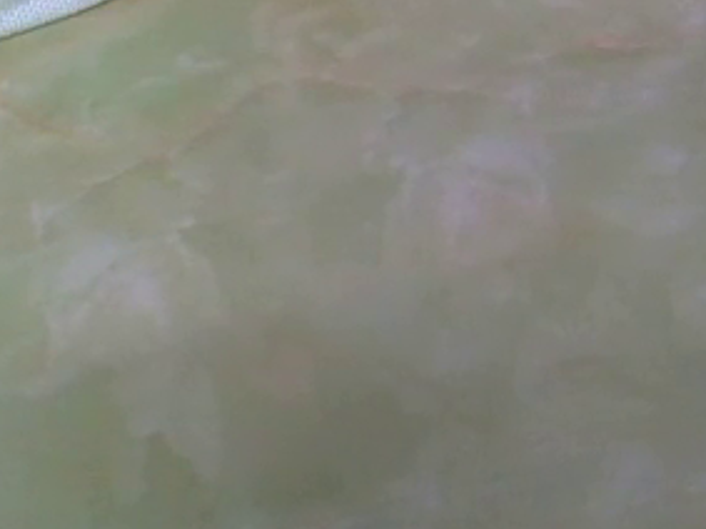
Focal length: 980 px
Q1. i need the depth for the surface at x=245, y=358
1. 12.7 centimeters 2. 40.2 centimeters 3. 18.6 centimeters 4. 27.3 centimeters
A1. 3

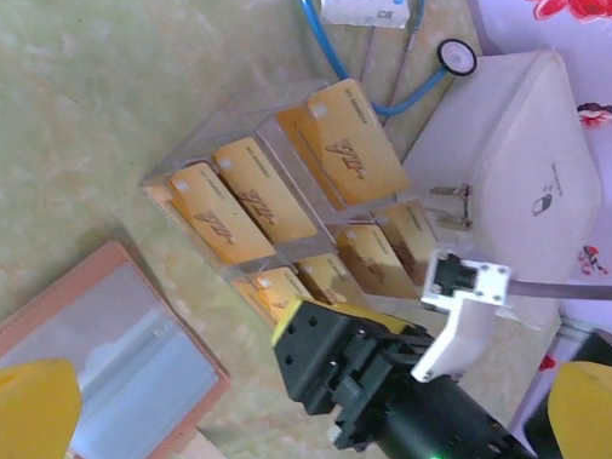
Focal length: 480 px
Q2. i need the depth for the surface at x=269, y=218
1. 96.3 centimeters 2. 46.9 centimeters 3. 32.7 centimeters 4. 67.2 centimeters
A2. 3

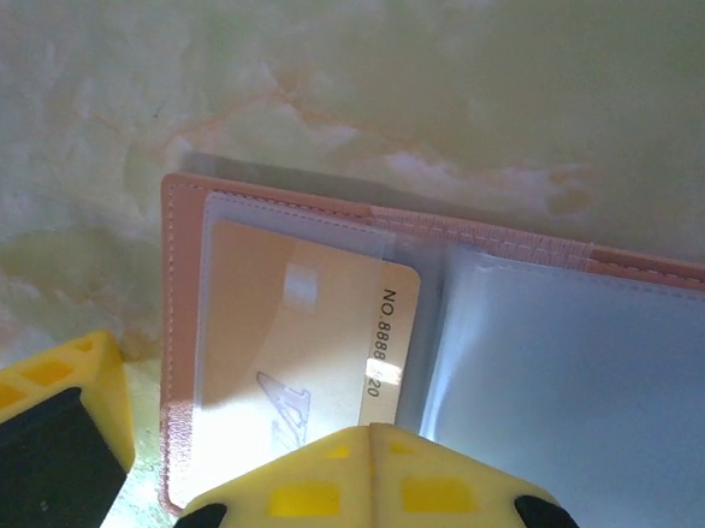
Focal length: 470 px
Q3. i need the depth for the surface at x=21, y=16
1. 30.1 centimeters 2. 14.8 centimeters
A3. 2

